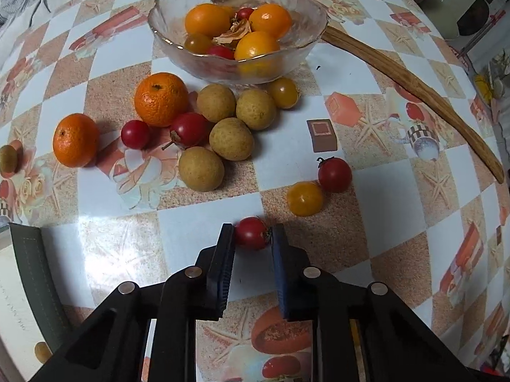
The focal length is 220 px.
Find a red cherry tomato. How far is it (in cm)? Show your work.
Position in the image: (251, 233)
Endpoints: (250, 217), (253, 249)
Apparent size = sqrt((253 - 250)^2 + (249 - 217)^2) = 32 px
Real size: about 1.8 cm
Depth = focal length * real size / apparent size = 220 * 1.8 / 32 = 12.4 cm
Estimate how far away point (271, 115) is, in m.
0.134
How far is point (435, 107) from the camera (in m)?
0.167
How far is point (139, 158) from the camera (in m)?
0.136
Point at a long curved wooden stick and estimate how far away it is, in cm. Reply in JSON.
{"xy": [416, 87], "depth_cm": 16.8}
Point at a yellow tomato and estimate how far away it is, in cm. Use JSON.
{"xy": [305, 198], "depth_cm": 12.1}
